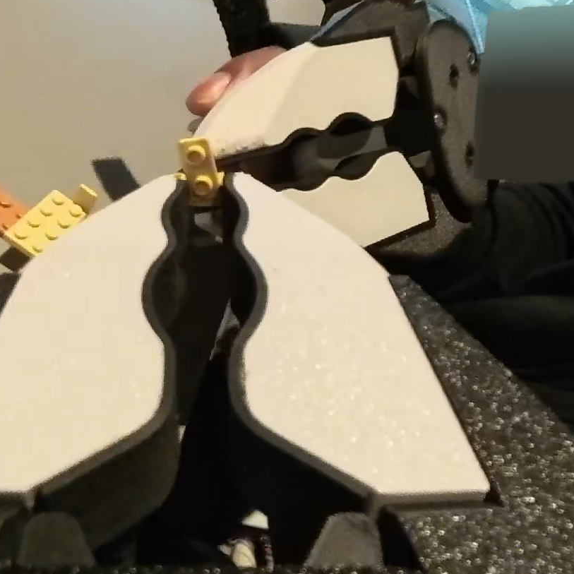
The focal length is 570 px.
Q1. Tell me the distance from the camera to the tan plate at pixel <47, 218>. [inches]
A1. 7.9

Q2. From the camera's point of view, is point <147, 392> more than 6 inches away?
A2. No.

Q3. Estimate depth: point <345, 438>. [inches]
A3. 2.9

Q4. Determine the distance from point <77, 275> to the tan plate at pixel <47, 218>. [inches]
A4. 4.9

Q5. How far away does point <77, 275> sit from the point where this was shot, in inches?
A5. 3.5

Q6. I'm wondering how far point <147, 392> is from point <428, 475>. [inches]
A6. 1.4

Q7. Give the depth of point <428, 475> relative to the camera. [inches]
A7. 2.8

